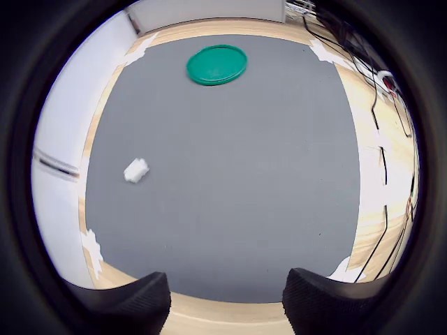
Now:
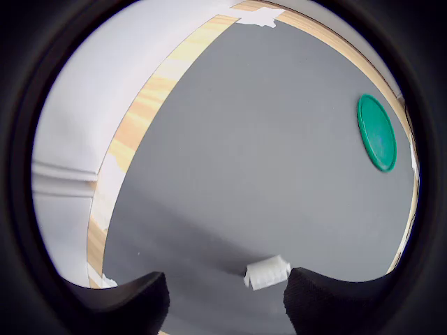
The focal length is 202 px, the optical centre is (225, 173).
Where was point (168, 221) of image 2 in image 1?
[104, 171]
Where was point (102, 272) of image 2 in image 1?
[86, 230]
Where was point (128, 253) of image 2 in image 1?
[93, 200]
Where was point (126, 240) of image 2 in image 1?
[92, 193]
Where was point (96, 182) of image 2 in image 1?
[79, 174]
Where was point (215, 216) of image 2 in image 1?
[117, 158]
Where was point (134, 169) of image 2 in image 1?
[91, 157]
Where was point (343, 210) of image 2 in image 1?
[180, 125]
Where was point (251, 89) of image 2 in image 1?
[126, 100]
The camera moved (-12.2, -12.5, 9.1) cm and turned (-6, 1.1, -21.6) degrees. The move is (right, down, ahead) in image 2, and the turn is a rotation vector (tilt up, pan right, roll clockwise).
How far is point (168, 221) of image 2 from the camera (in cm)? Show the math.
Match in image 1: (104, 171)
Lens distortion: too large to triangulate
Depth ≈ 13.0 cm
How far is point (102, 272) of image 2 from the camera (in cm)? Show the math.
Match in image 1: (86, 230)
Lens distortion: too large to triangulate
Depth ≈ 12.7 cm
